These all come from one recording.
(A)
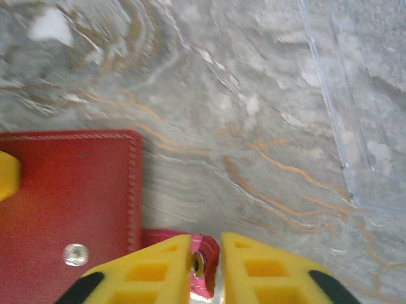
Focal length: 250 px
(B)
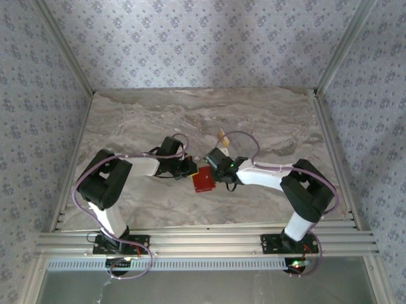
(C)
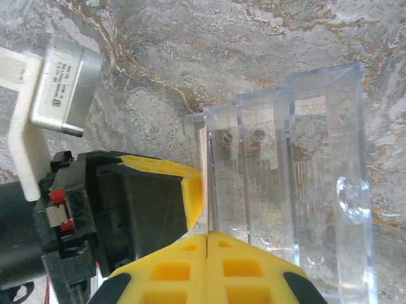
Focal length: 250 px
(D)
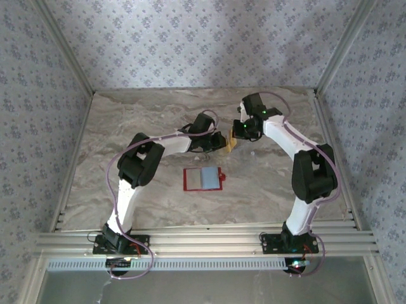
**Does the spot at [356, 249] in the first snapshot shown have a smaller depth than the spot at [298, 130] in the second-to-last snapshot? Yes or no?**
yes

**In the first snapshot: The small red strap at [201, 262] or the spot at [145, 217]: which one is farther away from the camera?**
the spot at [145, 217]

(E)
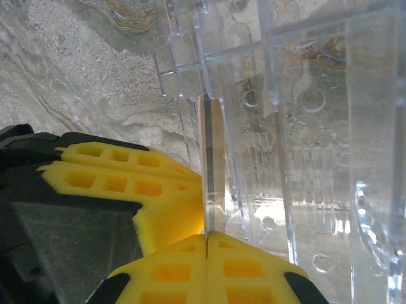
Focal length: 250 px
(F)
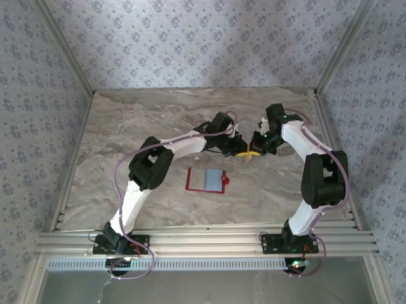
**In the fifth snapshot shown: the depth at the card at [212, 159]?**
9.1 cm

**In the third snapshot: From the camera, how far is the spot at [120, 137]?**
23.4 cm

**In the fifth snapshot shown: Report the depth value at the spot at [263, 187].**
16.7 cm

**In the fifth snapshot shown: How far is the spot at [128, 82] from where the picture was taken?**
18.6 cm

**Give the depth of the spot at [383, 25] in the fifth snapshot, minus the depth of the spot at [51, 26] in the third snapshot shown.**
-14.5 cm

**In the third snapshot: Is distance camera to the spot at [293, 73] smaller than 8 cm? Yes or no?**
no

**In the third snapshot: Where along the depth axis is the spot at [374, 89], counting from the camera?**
16.2 cm

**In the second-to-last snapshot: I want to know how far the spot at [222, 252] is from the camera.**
7.5 cm

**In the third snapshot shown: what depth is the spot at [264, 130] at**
18.6 cm

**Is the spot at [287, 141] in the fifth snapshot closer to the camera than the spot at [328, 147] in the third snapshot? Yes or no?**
yes

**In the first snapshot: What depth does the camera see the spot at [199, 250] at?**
9.6 cm

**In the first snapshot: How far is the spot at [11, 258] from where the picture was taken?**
10.2 cm

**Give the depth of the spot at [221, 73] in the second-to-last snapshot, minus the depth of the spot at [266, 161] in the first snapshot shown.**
3.9 cm

